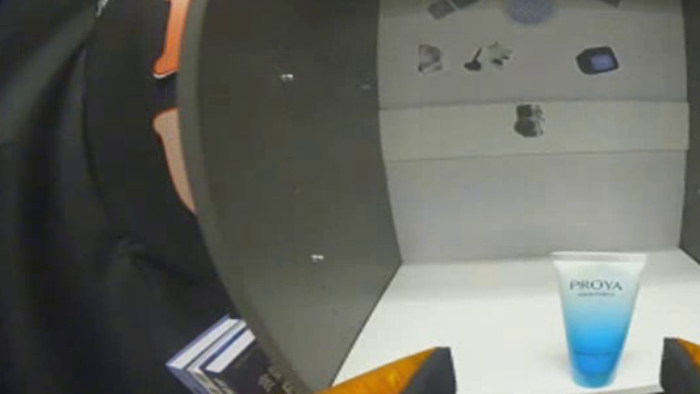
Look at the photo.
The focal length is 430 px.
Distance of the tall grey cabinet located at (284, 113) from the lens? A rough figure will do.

319 millimeters

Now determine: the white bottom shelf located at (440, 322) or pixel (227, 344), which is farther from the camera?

pixel (227, 344)

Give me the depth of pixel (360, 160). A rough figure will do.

468 millimeters

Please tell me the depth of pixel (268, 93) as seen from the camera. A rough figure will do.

295 millimeters

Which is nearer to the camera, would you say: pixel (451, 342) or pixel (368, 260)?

pixel (451, 342)

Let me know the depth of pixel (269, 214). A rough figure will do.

296 millimeters

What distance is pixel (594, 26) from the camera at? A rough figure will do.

430 millimeters

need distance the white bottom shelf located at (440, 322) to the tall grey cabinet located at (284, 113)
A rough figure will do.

261 millimeters

